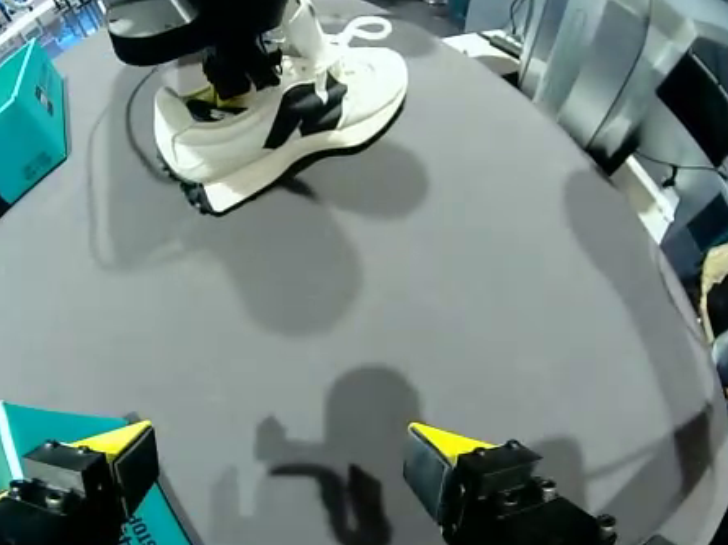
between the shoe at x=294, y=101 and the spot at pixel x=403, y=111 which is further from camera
The spot at pixel x=403, y=111
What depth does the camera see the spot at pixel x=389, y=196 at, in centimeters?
About 32.7 centimeters
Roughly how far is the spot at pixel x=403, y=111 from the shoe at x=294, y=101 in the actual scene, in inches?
About 6.4 inches
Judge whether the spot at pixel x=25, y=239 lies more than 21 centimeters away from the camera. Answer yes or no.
Yes
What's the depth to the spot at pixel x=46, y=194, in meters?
About 0.317 meters
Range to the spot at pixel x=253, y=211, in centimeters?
About 31.2 centimeters
